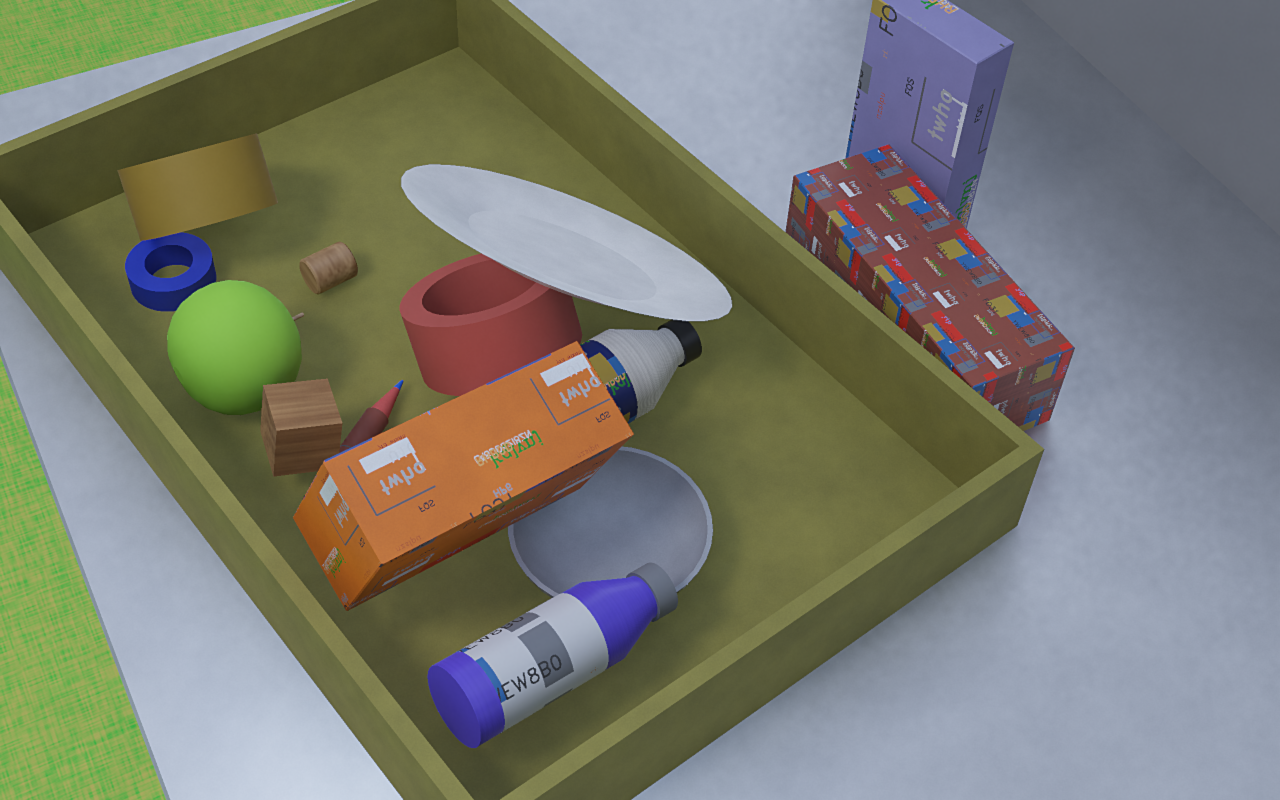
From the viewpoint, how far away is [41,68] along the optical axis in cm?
245.3

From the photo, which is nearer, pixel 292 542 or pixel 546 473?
pixel 546 473

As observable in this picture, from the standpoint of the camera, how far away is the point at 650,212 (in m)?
1.181

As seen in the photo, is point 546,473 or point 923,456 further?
point 923,456

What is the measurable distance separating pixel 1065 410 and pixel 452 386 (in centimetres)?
40.0

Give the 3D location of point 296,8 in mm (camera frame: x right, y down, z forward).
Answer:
(-534, -609, 2572)

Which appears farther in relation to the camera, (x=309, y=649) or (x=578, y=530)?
(x=578, y=530)

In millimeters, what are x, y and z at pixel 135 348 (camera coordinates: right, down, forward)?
(-330, -34, 1082)

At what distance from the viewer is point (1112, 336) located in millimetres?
1127

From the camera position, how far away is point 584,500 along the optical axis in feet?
3.294

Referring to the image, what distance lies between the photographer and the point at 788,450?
3.434ft

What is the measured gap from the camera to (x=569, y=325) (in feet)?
3.331

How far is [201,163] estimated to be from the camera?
1.059 meters

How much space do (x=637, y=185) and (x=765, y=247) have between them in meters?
0.139

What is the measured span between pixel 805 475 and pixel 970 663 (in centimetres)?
15.9

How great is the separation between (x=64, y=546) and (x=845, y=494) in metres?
1.178

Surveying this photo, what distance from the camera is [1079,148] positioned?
125.5cm
